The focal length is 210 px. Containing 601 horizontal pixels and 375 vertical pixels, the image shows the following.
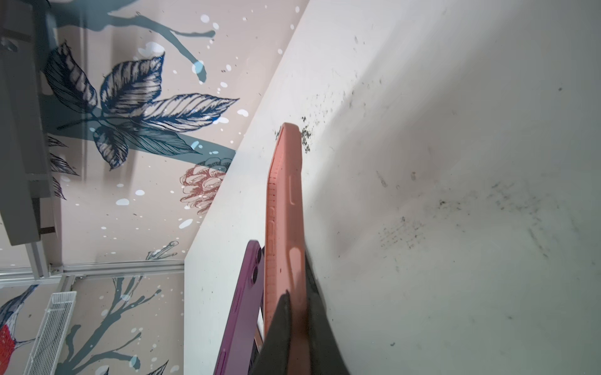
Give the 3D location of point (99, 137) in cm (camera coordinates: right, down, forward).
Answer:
(-46.5, -10.2, 48.9)

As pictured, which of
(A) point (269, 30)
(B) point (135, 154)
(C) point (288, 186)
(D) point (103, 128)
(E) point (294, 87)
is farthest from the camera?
(B) point (135, 154)

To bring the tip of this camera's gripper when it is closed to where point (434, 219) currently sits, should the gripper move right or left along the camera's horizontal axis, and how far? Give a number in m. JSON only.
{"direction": "right", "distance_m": 0.121}

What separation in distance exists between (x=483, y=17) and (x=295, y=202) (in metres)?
0.222

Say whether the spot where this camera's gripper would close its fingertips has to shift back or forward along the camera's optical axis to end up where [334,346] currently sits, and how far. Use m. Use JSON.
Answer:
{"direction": "back", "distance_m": 0.030}

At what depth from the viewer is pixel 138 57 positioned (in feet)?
1.337

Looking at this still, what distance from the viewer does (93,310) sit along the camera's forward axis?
0.722 m

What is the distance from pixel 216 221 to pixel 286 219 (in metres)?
0.606

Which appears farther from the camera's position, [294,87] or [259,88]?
[259,88]

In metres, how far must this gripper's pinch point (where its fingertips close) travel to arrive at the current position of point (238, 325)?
0.103

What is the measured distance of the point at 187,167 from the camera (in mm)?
616

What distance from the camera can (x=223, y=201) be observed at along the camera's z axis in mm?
627

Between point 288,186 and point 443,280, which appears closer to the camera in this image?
point 288,186

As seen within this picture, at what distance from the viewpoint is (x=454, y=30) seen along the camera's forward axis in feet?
0.640

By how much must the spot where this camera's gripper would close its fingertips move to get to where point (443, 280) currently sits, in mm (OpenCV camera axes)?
(121, 24, 81)

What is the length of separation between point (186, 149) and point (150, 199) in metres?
0.224

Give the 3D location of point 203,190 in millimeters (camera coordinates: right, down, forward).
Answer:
(-314, 20, 692)

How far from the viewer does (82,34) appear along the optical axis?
0.363m

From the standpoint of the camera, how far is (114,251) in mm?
766

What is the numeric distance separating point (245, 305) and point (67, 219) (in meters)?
0.764

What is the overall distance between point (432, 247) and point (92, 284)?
3.517ft

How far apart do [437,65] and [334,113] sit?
133 millimetres

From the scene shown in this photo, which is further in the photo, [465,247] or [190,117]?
[190,117]

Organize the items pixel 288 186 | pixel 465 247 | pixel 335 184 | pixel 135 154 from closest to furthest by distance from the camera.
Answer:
pixel 288 186 < pixel 465 247 < pixel 335 184 < pixel 135 154

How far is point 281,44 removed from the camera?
462 mm

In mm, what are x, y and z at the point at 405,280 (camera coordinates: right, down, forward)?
(99, 85, 198)

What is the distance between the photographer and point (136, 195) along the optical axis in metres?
0.631
